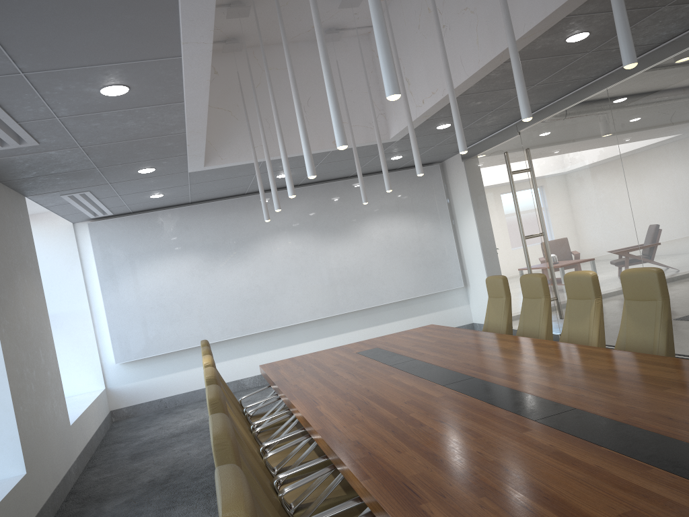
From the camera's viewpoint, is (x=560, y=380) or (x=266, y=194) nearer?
(x=560, y=380)

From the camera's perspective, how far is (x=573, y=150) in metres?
8.01

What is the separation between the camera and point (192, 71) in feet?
14.1

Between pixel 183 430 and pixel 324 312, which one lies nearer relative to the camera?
pixel 183 430

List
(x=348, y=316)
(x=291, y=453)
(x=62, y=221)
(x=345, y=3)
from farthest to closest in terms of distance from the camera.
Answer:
(x=348, y=316)
(x=62, y=221)
(x=345, y=3)
(x=291, y=453)

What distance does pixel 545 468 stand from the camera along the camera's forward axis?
2537mm

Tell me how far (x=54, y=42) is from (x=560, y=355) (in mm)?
4034

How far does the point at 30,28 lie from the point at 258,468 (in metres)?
2.87

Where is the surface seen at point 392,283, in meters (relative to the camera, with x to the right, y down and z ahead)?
(0.92, 0.47, 11.45)

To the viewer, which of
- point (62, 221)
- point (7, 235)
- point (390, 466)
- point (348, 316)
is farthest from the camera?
point (348, 316)

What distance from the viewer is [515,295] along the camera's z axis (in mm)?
10187

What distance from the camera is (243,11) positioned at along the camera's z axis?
6650mm

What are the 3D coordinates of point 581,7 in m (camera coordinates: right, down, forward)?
(1.85, -1.95, 4.65)

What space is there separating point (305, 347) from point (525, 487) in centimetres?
894

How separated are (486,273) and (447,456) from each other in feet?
27.6

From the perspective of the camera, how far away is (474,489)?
2.48m

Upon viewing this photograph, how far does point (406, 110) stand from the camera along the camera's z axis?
236 inches

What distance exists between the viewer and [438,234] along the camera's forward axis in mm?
11737

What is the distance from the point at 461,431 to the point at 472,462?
1.56 ft

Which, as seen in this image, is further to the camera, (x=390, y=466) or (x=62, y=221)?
(x=62, y=221)

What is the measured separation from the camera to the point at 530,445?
2.84m

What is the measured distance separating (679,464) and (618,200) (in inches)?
223

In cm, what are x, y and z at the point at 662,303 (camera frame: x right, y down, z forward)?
(246, 35, 462)
